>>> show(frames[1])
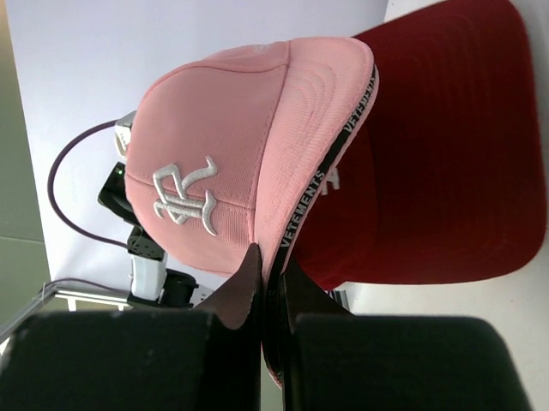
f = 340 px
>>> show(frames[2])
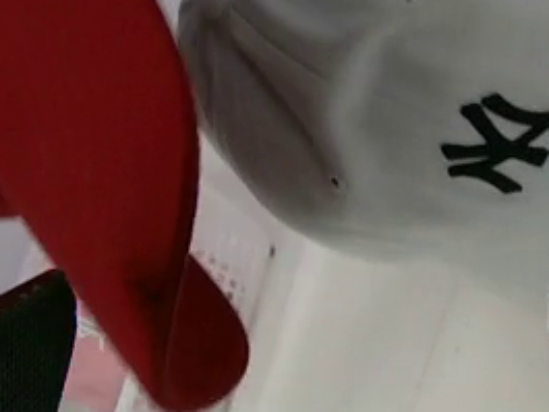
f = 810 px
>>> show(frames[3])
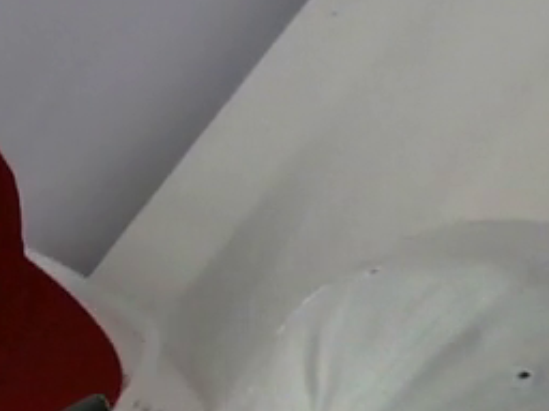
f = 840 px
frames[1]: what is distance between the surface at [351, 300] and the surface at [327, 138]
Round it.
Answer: Roughly 62 centimeters.
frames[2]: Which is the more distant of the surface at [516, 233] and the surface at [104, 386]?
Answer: The surface at [104, 386].
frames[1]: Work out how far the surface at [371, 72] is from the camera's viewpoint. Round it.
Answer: Roughly 12 centimeters.
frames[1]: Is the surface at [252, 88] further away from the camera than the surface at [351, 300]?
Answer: No.
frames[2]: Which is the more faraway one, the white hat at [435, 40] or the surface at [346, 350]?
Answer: The surface at [346, 350].
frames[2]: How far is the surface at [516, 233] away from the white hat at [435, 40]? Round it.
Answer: Roughly 8 centimeters.
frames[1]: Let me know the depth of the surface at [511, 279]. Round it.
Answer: Roughly 25 centimeters.
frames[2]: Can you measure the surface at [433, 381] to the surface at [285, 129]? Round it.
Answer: Roughly 26 centimeters.
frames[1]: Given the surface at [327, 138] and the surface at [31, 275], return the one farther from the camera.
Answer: The surface at [31, 275].
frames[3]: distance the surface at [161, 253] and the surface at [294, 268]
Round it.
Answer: Roughly 17 centimeters.
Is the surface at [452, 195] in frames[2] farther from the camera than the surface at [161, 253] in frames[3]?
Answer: No.
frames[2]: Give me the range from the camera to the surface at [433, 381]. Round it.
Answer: Roughly 47 centimeters.
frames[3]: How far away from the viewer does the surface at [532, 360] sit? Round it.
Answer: Roughly 24 centimeters.
